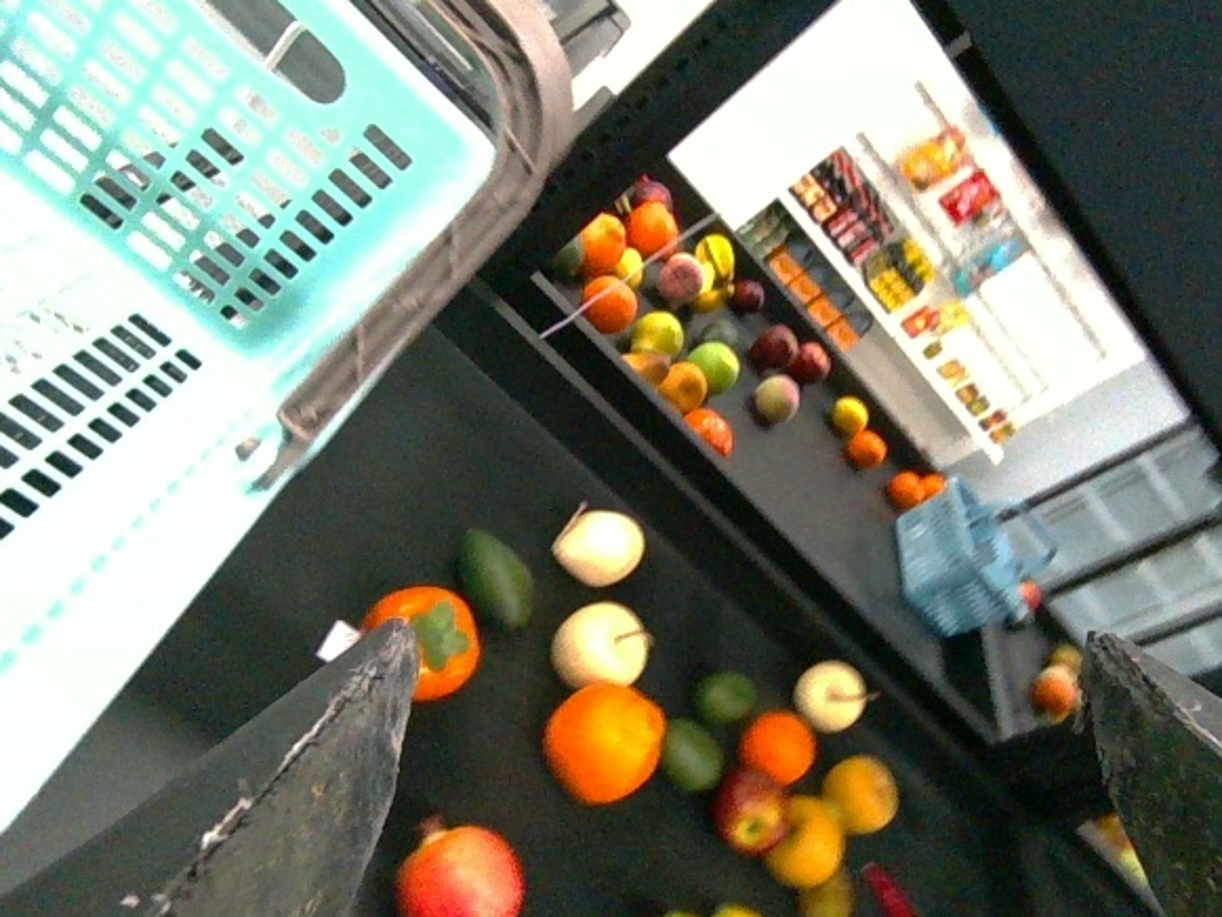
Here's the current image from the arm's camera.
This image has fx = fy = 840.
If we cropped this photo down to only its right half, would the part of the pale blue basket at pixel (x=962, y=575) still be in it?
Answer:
yes
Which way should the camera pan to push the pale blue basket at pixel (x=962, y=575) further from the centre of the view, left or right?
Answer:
left
